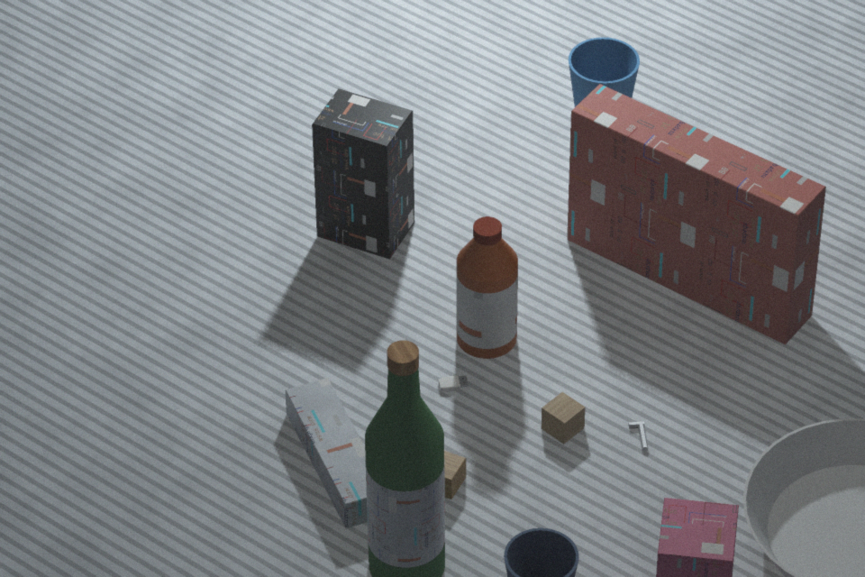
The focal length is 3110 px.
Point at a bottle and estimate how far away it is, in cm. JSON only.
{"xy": [405, 476], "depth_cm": 294.9}
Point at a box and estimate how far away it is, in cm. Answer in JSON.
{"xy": [364, 173], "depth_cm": 333.9}
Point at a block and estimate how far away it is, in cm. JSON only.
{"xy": [563, 417], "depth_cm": 319.5}
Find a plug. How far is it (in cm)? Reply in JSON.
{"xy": [452, 383], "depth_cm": 326.5}
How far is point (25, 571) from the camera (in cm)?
309.3
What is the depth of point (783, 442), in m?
3.15
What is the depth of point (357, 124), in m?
3.32
